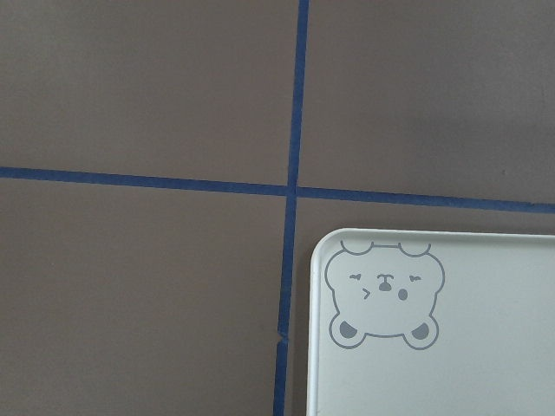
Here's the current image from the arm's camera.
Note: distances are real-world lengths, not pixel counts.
Between the spot at pixel x=460, y=107 and the spot at pixel x=91, y=201, how far is it? Roughly is fine. -> Looks like 36 centimeters.
Could you tell me how far apart the spot at pixel x=57, y=33 and the spot at pixel x=9, y=175 really are? Roughly is fine. -> 14 centimeters
Depth estimate for the spot at pixel x=9, y=175, please. Roughly is fine. -> Approximately 37 centimeters.
How far is the spot at pixel x=424, y=252 away from the spot at pixel x=518, y=122? Roughly is fine. -> Approximately 16 centimeters.
